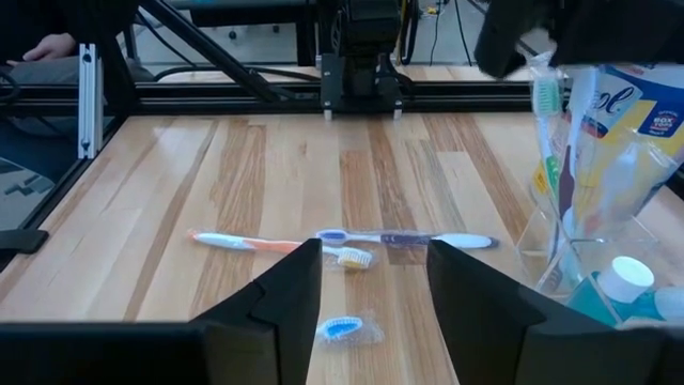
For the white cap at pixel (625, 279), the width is 3 centimetres.
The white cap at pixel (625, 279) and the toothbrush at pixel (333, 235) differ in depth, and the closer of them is the white cap.
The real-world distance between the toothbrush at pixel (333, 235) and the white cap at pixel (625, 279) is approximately 23 centimetres.
